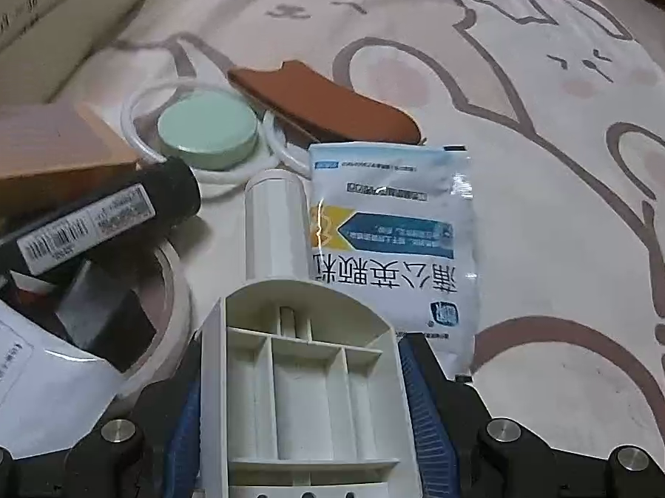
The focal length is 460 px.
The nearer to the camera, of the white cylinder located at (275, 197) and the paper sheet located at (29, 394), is the paper sheet.
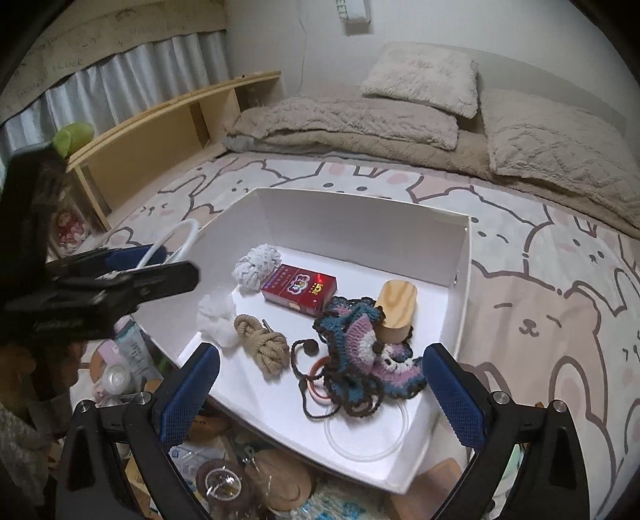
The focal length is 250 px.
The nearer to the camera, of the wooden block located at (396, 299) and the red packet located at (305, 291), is the wooden block.
